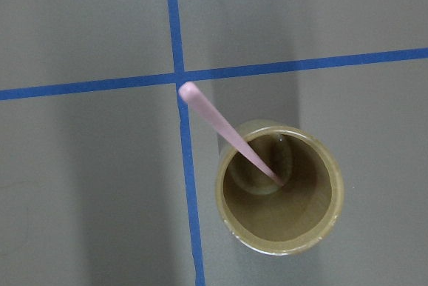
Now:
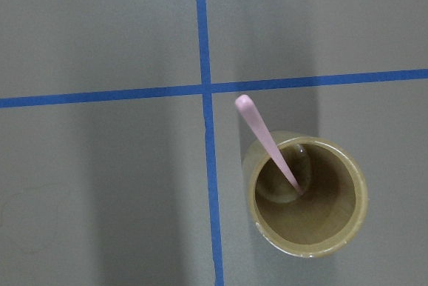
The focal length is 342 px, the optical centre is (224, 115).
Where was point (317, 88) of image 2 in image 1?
[297, 73]
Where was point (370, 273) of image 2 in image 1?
[356, 264]
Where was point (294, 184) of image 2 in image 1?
[271, 175]
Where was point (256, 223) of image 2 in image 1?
[225, 220]
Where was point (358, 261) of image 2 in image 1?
[344, 253]
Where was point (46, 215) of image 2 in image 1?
[16, 214]
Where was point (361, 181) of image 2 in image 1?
[336, 173]
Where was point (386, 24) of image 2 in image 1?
[368, 2]
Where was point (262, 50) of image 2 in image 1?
[238, 34]
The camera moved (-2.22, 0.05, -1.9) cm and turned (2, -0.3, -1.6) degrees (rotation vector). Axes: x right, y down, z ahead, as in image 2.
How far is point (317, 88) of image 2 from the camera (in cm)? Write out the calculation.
In image 1: (297, 73)
Lens distortion: small
Corrected for the turn = (297, 73) rotated by (-2, 0.3, 1.6) degrees = (300, 87)
Shift in x = 300 − 317 = -17 px
Pixels from centre = 300 − 224 = 76 px
Depth = (focal length × move right − pixels from centre × move ahead) / shift = (342 × (-2.22) − 76 × (-1.9)) / (-17) = (-759.24 − (-144.4)) / (-17) = -614.84 / (-17) = 36.2 cm
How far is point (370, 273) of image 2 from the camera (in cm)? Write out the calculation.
In image 1: (356, 264)
Lens distortion: small
Corrected for the turn = (356, 264) rotated by (-2, 0.3, 1.6) degrees = (356, 282)
Shift in x = 356 − 370 = -14 px
Pixels from centre = 356 − 224 = 132 px
Depth = (focal length × move right − pixels from centre × move ahead) / shift = (342 × (-2.22) − 132 × (-1.9)) / (-14) = (-759.24 − (-250.8)) / (-14) = -508.44 / (-14) = 36.3 cm
